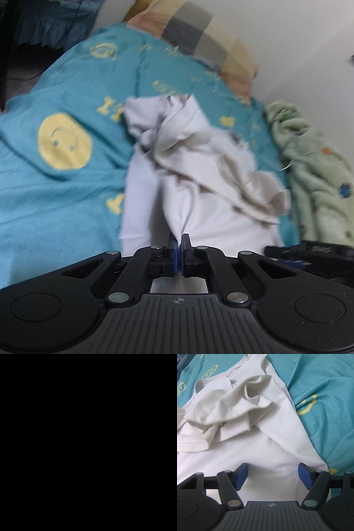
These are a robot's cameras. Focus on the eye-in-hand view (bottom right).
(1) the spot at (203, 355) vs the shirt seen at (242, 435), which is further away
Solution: The spot at (203, 355) is further away.
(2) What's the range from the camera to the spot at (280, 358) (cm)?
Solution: 27cm, roughly.
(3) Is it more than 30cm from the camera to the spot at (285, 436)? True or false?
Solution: false
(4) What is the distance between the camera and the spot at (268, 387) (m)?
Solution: 0.19m.
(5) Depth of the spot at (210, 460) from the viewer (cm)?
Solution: 17cm from the camera.
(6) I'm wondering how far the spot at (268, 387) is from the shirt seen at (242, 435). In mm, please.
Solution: roughly 85mm
